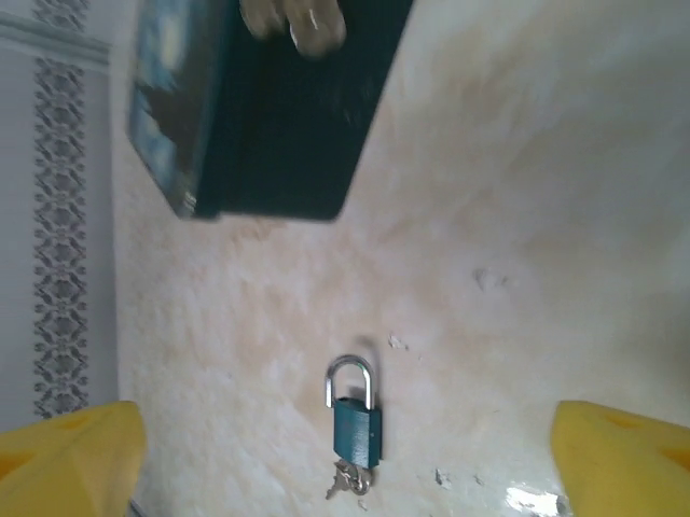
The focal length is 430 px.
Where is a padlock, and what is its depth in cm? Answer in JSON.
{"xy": [358, 419], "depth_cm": 18.5}
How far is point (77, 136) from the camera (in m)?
0.72
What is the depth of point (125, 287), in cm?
61.3
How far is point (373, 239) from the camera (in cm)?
19.1
